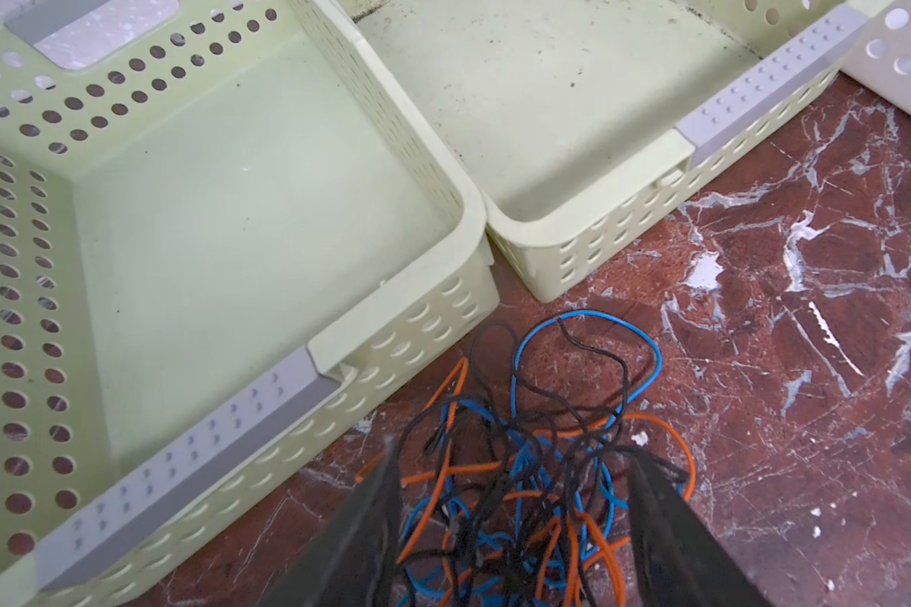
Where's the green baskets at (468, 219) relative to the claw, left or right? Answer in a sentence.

To bring the tool in line with the green baskets at (468, 219), nudge it left.

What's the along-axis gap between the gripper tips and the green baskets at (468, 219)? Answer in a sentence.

Ignoring sideways offset, the green baskets at (468, 219) is ahead of the fingertips along the gripper's pointing direction by 5.1 cm.

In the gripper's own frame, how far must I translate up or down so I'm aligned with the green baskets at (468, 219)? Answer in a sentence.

In the end effector's frame, the vertical correction needed to align with the green baskets at (468, 219) is 3.9 cm up.

